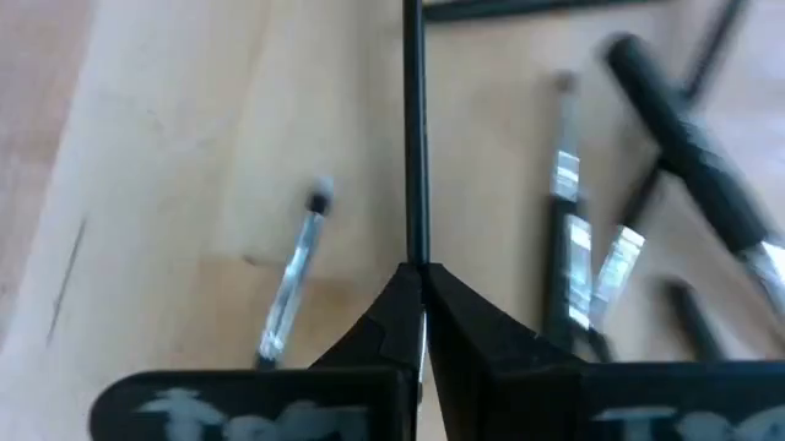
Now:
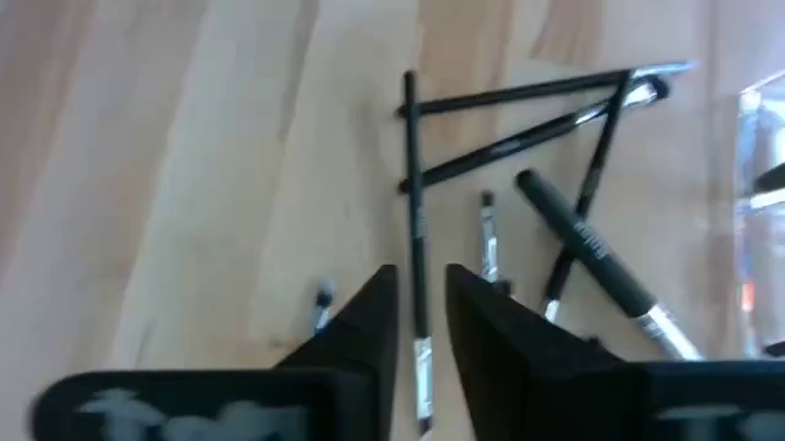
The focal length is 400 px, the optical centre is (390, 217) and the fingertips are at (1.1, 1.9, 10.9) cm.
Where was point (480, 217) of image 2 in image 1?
[555, 111]
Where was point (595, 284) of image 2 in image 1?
[692, 205]
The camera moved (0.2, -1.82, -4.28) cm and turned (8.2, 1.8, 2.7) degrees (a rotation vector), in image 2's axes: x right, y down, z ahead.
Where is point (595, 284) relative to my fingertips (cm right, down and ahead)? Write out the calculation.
In image 1: (692, 205)
Lens distortion: small
Without the rotation = (692, 205) rotated by (-8.2, -1.8, -2.7) degrees = (674, 248)
Shift in x = 674 - 595 = 79 px
Pixels from centre = 674 - 390 = 284 px
Depth = (focal length * move right - pixels from centre * move ahead) / shift = (400 * 0.2 - 284 * (-4.28)) / 79 = (80 - (-1215.52)) / 79 = 1295.52 / 79 = 16.4 cm
Right of the camera = (x - centre x) * depth / focal length = (595 - 390) * 16.4 / 400 = 8.4 cm
Down from the camera = (y - centre y) * depth / focal length = (284 - 217) * 16.4 / 400 = 2.7 cm
From the fingertips = (right, down, depth) - fingertips = (8.4, 2.7, 16.4) - (1.1, 1.9, 10.9) = (7.3, 0.8, 5.5) cm
Is that point where the fingertips would close? no
